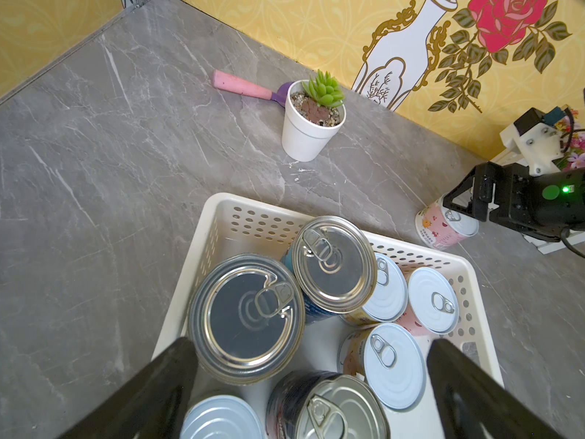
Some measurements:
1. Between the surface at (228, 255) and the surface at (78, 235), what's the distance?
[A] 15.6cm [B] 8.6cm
[A]
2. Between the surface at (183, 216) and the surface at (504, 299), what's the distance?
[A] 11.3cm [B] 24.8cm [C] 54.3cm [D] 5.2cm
[C]
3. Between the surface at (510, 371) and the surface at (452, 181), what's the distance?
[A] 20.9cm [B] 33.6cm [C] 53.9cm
[B]
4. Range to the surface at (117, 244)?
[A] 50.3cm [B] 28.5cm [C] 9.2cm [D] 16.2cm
[B]
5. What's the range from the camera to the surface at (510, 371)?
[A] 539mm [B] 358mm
[B]
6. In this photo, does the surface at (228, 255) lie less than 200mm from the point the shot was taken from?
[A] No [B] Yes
[A]
